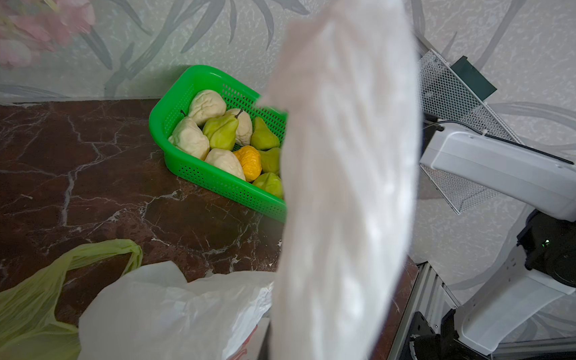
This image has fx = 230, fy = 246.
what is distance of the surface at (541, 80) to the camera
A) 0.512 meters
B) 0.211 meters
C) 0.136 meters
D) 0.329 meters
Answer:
A) 0.512 meters
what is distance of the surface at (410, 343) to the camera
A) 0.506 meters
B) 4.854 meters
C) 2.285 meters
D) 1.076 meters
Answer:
A) 0.506 meters
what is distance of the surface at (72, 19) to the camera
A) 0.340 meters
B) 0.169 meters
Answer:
B) 0.169 meters
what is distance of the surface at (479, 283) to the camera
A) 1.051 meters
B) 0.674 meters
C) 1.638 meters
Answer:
B) 0.674 meters
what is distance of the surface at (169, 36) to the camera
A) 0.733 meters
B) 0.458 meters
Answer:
B) 0.458 meters
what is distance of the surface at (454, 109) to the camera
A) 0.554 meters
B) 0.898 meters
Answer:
A) 0.554 meters
